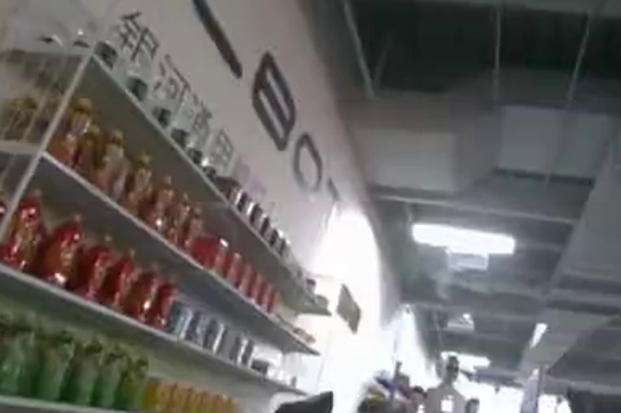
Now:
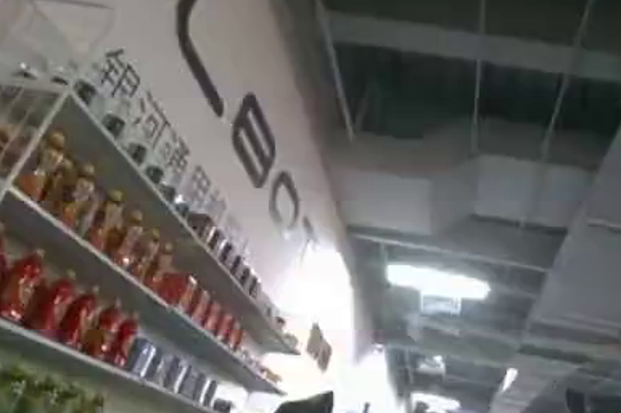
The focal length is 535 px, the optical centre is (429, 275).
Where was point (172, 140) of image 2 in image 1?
[194, 104]
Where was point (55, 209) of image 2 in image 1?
[88, 175]
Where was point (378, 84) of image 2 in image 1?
[396, 37]
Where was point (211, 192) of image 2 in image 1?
[235, 155]
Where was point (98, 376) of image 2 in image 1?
[142, 338]
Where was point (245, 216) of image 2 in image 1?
[269, 179]
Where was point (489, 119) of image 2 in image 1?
[511, 68]
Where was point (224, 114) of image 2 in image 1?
[243, 75]
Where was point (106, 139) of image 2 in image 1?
[131, 102]
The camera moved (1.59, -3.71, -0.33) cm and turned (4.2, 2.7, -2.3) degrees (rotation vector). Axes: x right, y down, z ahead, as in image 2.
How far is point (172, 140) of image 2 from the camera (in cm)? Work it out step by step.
Same point in image 1: (194, 104)
Lens distortion: small
Without the rotation = (194, 104) rotated by (-4.2, -2.7, 2.3) degrees = (175, 133)
Shift in y = 133 - 140 = -7 px, too small to triangulate
Estimated depth ≈ 271.8 cm
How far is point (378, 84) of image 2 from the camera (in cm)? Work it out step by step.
Same point in image 1: (396, 37)
Lens distortion: small
Without the rotation = (396, 37) rotated by (-4.2, -2.7, 2.3) degrees = (381, 80)
Shift in y = 80 - 84 = -4 px, too small to triangulate
Estimated depth ≈ 471.6 cm
